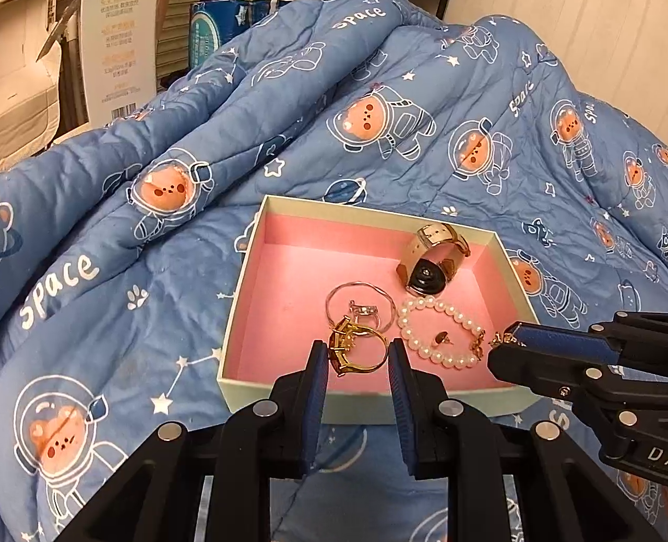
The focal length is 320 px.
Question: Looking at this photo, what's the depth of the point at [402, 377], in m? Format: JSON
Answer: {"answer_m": 0.10}

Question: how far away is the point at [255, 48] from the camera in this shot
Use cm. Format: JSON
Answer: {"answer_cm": 31}

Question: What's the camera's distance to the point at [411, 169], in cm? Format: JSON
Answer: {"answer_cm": 33}

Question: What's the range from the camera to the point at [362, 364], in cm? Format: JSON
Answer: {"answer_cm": 20}

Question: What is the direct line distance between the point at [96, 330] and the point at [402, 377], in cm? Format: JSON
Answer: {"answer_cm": 19}

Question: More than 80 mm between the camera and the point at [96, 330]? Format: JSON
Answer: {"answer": true}

